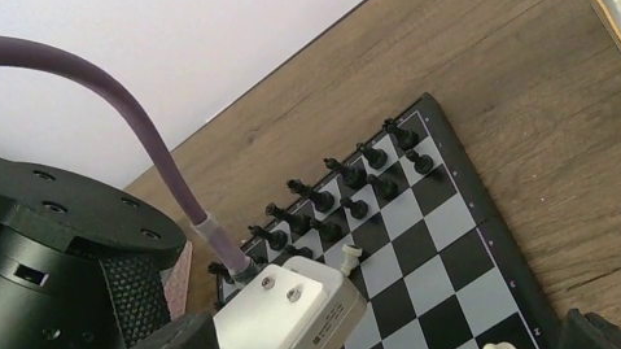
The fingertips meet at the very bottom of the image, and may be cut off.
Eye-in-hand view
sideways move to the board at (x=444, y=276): 3.8 centimeters right
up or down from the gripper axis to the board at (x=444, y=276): down
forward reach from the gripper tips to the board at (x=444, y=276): 20.1 centimeters
